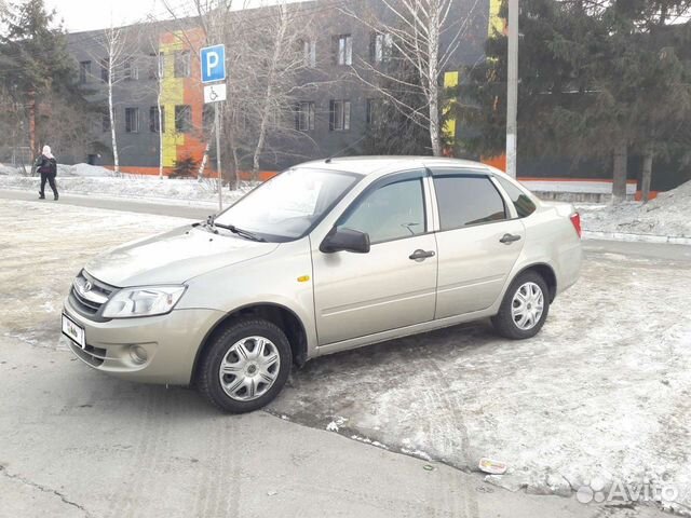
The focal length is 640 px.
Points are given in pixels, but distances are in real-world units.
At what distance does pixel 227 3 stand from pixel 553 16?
37.2 ft

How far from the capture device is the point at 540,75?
1552 cm

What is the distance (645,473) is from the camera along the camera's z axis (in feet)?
11.2

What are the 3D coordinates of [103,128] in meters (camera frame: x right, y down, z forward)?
(-15.89, -8.53, 41.69)

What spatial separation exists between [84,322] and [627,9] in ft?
47.6

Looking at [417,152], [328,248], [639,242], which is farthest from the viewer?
[417,152]

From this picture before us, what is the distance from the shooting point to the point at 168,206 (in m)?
19.6

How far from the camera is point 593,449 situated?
3643 mm

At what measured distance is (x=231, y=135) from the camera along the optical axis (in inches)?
914

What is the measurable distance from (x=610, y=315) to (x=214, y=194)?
57.1 ft

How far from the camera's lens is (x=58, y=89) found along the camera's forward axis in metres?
33.8

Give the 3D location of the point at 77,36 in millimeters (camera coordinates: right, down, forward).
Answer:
(-17809, -14799, 42219)

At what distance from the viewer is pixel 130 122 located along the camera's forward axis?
40.8 meters

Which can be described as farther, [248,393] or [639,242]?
[639,242]

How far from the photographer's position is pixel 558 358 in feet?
17.0

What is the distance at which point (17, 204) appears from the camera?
18.5 m

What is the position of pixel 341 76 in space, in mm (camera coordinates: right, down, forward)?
(-163, -7881, 27391)

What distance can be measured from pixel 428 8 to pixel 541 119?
6.04m

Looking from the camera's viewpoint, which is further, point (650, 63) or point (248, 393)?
point (650, 63)

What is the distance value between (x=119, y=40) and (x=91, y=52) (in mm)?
7444

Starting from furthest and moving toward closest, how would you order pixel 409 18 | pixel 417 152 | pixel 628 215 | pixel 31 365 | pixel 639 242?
1. pixel 417 152
2. pixel 409 18
3. pixel 628 215
4. pixel 639 242
5. pixel 31 365

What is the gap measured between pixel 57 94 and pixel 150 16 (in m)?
10.7
